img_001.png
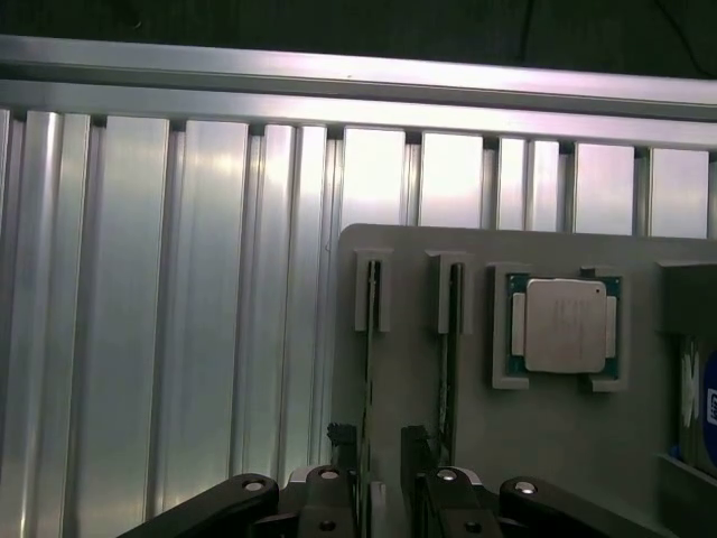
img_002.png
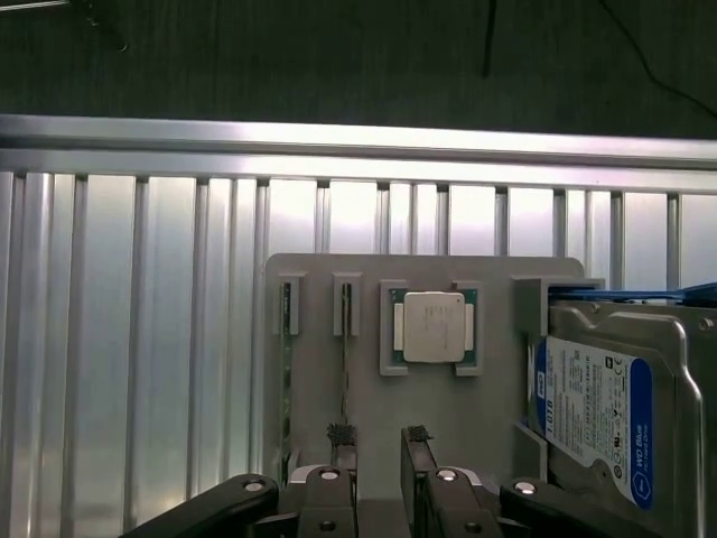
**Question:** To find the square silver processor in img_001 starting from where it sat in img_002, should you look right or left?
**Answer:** right

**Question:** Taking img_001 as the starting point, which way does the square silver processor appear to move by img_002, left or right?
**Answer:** left

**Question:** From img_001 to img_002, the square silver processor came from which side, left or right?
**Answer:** right

